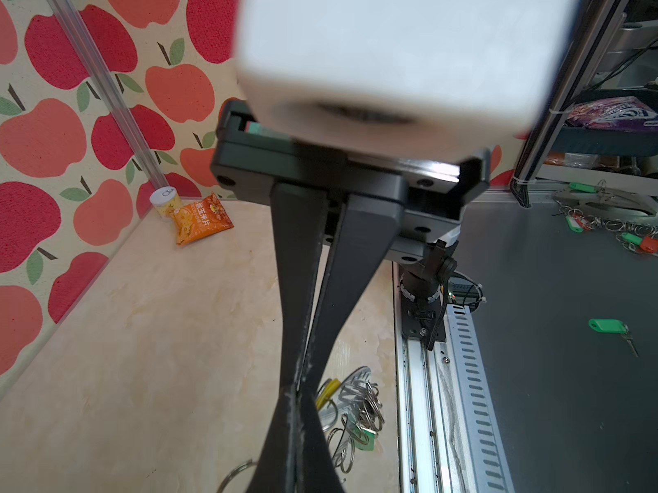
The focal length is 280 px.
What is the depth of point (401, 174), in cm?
10.0
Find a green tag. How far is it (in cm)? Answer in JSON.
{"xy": [606, 325], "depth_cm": 44.4}
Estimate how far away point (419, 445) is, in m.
0.384
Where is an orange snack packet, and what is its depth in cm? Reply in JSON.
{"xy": [200, 218], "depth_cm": 72.8}
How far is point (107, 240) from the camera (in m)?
0.763
